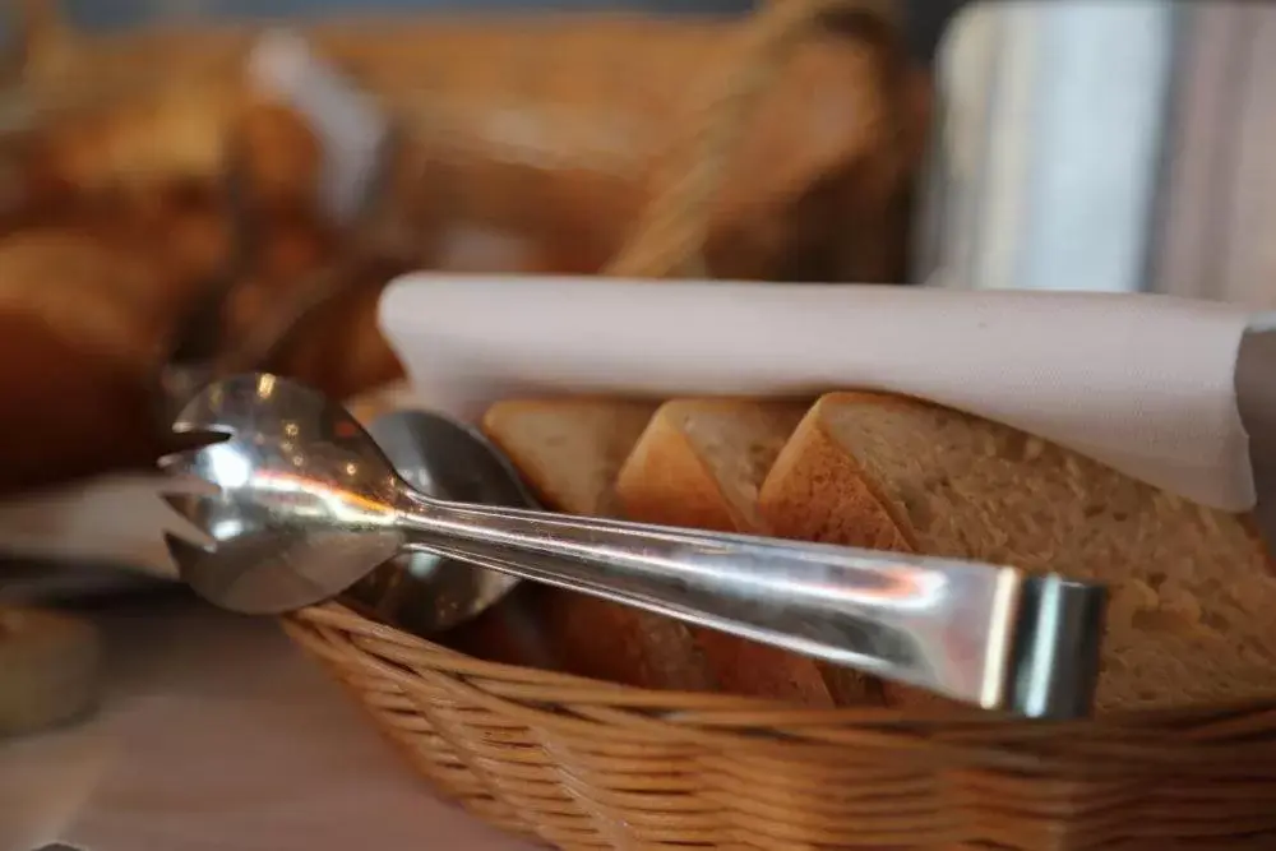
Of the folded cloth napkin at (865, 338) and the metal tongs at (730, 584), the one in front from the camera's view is the metal tongs.
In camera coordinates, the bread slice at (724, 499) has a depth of 38.9cm.
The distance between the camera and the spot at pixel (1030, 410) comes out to 36.3cm.
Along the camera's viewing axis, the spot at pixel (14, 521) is 52.2cm out.
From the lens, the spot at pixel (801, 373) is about 38.9cm away.
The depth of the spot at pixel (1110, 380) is 35.2cm.
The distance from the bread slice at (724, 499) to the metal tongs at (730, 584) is 6.5cm.
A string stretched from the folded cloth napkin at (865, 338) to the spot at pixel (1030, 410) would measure 3.8cm.
